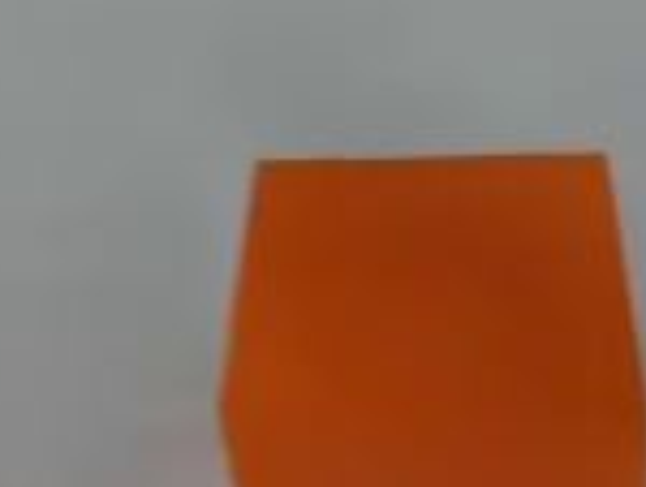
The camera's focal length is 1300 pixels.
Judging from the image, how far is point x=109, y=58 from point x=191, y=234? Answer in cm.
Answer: 12.0
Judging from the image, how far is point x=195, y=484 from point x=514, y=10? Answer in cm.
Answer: 25.3
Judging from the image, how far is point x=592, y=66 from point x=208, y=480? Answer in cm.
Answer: 22.5
